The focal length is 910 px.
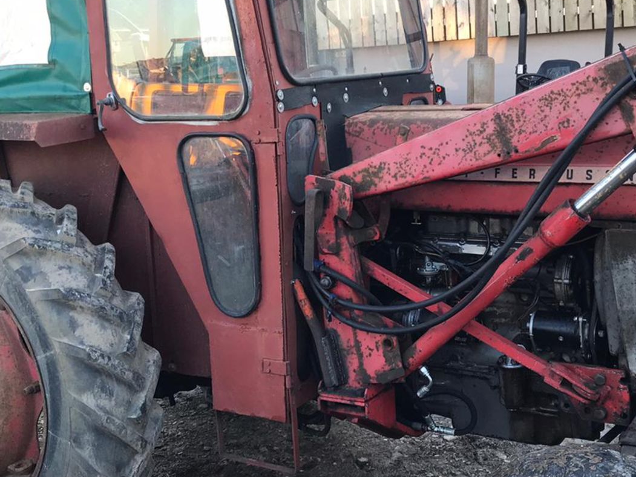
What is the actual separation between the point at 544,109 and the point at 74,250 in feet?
5.11

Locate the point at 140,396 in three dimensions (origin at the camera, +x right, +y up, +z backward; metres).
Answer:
(-0.56, -0.51, -2.99)

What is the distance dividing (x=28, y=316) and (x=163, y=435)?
1.64 meters

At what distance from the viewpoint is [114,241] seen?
351 cm

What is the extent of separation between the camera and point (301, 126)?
299 cm

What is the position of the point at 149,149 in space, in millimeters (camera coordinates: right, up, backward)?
(-572, 304, -3156)

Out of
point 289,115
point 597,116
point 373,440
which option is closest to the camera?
point 597,116

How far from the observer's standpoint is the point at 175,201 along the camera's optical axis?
3187 millimetres

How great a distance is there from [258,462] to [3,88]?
1.64 meters

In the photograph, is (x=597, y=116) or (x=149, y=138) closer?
(x=597, y=116)

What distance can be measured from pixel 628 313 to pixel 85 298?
169cm

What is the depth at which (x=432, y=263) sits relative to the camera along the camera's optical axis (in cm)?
309

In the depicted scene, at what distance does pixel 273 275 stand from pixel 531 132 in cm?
99

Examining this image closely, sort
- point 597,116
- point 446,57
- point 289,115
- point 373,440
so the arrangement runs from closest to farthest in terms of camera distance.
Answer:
point 597,116
point 289,115
point 373,440
point 446,57

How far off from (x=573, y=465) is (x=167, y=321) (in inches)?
65.4

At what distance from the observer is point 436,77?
8.98 meters

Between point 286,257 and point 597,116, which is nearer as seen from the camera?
point 597,116

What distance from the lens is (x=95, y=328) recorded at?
117 inches

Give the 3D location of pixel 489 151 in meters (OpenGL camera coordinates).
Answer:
(0.50, 0.25, -2.63)

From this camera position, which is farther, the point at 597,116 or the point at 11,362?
the point at 11,362

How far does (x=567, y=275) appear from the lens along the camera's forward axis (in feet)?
9.24

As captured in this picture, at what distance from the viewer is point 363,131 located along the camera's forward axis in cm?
313

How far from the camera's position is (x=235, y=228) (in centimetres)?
308
